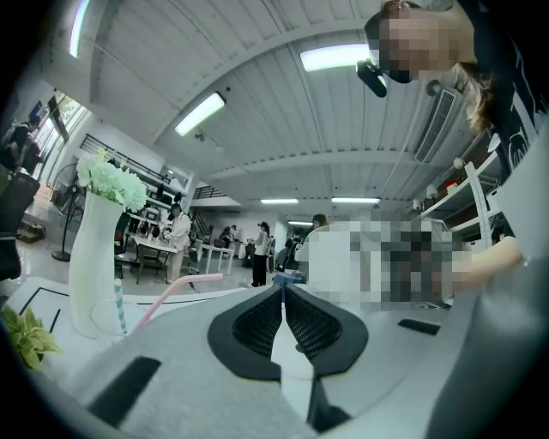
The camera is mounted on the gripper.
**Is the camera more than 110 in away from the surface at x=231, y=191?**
Yes

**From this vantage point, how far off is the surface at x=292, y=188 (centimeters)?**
Roughly 366.6 cm.

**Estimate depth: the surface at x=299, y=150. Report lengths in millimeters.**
I'd say 2292 mm.

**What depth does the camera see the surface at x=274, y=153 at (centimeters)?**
Close to 249.6 cm.

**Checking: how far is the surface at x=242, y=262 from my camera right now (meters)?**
4.630 m from the camera.

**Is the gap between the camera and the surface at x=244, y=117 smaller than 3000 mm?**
Yes

